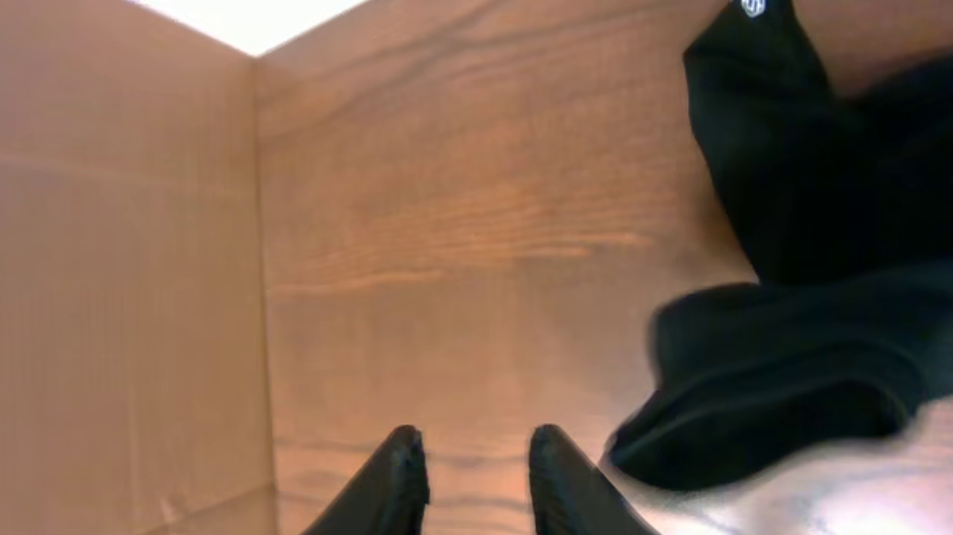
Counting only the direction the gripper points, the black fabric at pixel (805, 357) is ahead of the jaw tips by 23 cm.
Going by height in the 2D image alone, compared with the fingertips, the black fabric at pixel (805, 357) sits higher.
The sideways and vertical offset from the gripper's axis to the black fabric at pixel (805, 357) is 24 cm to the right and 15 cm down.
